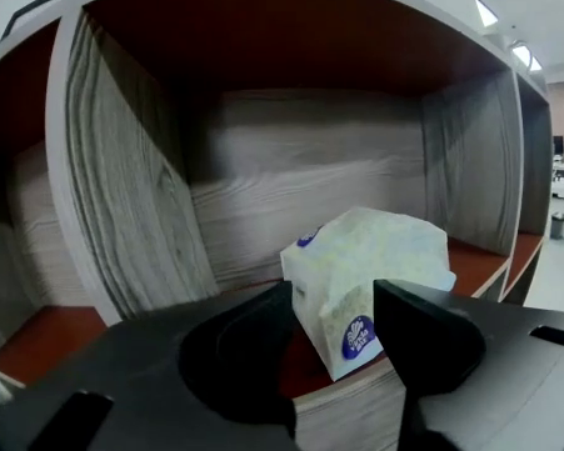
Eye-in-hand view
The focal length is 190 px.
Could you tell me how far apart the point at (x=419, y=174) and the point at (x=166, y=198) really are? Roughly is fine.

roughly 289 millimetres

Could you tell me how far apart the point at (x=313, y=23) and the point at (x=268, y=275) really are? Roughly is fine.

roughly 226 millimetres

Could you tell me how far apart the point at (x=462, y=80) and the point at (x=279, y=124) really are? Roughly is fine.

roughly 210 millimetres

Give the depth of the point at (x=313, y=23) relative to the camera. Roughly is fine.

roughly 65 millimetres

